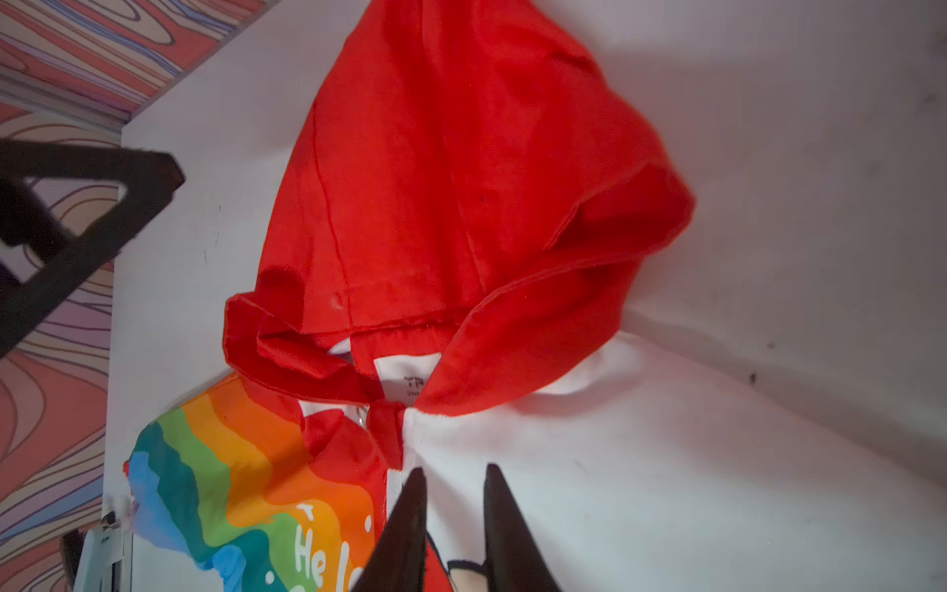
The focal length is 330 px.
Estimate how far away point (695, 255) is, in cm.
13.3
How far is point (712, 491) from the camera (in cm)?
12.4
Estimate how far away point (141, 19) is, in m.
0.372
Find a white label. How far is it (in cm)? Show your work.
Pixel: (402, 371)
Edge pixels: (407, 355), (409, 406)
Span in the image = √((409 − 407)² + (406 − 355)²) = 51 px
True span ≈ 2.8 cm
Distance = focal length × true span ÷ span in the image = 330 × 2.8 ÷ 51 = 18.1 cm
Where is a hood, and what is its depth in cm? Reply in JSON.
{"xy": [481, 196], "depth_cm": 16.6}
